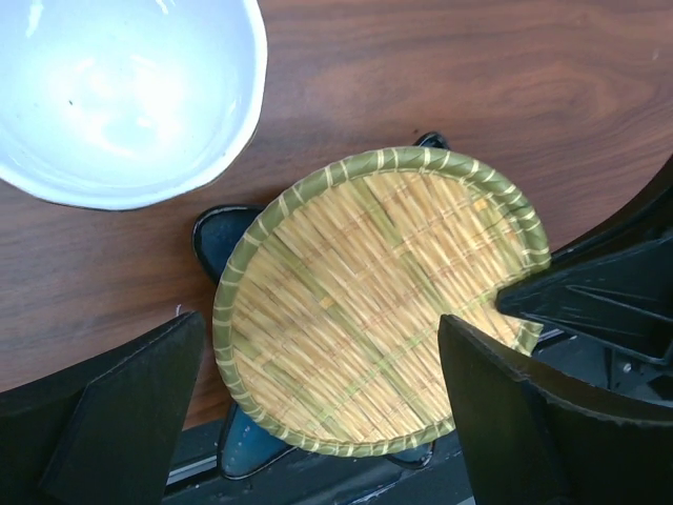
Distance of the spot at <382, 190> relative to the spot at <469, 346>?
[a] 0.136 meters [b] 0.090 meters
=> [b]
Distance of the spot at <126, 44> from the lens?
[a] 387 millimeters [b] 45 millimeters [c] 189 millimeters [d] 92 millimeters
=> [c]
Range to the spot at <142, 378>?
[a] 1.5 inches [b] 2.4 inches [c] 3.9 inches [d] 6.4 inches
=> [c]
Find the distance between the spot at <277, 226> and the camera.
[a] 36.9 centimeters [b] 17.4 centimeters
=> [b]
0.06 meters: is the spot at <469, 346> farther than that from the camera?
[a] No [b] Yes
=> [b]
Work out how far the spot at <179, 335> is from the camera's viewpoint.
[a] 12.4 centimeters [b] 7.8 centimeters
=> [a]
